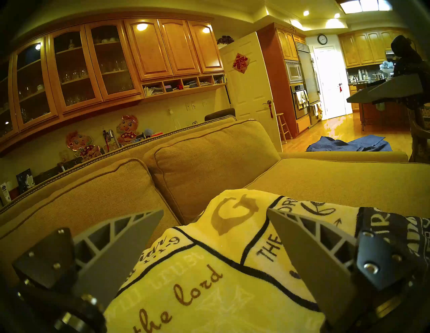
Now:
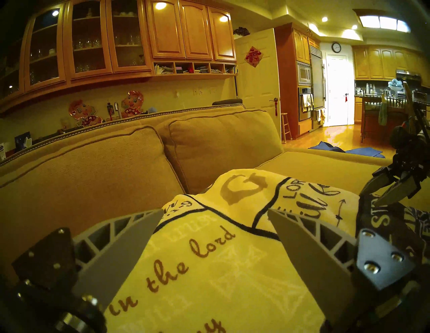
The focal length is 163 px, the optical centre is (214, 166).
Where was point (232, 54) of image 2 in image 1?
[218, 64]
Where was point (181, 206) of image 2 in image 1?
[168, 244]
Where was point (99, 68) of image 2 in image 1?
[89, 99]
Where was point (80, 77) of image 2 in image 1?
[72, 110]
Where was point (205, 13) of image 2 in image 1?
[186, 28]
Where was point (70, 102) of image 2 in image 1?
[66, 135]
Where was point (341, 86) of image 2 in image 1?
[333, 76]
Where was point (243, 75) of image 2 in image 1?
[233, 83]
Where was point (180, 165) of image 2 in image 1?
[170, 192]
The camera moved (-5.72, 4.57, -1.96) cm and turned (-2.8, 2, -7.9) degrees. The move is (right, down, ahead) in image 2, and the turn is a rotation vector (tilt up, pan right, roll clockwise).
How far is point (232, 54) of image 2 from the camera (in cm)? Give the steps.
Same point in image 1: (218, 64)
Lens distortion: too large to triangulate
Depth by eye ≈ 233.0 cm
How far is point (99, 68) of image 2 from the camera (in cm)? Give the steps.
Same point in image 1: (89, 99)
Lens distortion: too large to triangulate
Depth by eye ≈ 136.6 cm
